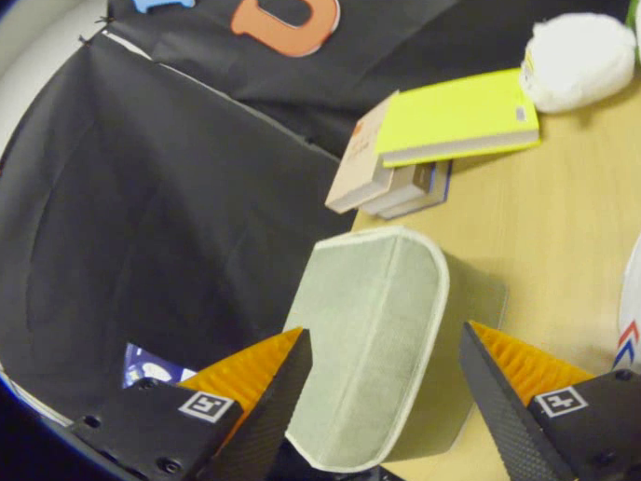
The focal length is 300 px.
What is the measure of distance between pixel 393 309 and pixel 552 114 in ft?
1.361

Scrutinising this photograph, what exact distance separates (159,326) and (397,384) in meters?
0.922

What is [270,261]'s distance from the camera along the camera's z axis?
38.95 inches

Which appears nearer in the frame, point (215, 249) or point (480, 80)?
point (480, 80)

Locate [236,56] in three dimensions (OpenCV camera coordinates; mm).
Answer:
(-297, -616, 724)

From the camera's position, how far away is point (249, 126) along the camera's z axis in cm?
94.2

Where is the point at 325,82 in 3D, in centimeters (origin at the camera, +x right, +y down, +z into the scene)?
(-0.7, -48.7, 71.4)

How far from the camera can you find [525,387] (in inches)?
2.93

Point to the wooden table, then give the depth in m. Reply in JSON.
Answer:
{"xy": [573, 193], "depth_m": 0.255}

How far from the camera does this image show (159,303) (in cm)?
87.2

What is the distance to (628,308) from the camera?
0.148 m

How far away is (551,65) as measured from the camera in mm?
223

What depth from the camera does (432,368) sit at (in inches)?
8.87

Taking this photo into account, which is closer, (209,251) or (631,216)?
(631,216)

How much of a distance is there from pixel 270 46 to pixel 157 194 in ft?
2.008

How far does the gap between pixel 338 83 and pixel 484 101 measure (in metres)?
0.459

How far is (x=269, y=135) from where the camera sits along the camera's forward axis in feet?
3.175

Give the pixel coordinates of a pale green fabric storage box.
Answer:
[369, 332]

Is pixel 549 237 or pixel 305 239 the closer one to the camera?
pixel 549 237

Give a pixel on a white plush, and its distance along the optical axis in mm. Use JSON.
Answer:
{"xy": [578, 61], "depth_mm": 183}
